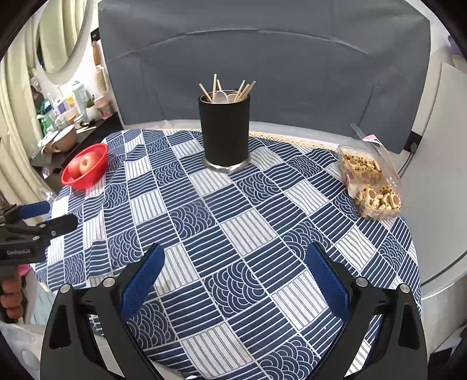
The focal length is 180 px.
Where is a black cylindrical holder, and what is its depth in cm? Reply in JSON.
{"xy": [224, 122], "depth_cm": 32.7}
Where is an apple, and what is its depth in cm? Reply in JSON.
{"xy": [90, 158], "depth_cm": 36.7}
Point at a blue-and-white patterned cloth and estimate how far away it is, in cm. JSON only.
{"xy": [235, 305], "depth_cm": 22.6}
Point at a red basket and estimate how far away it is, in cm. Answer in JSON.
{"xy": [93, 176], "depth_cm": 37.5}
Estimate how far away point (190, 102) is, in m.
0.550
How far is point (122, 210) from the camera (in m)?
0.344
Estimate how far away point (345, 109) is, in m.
0.447
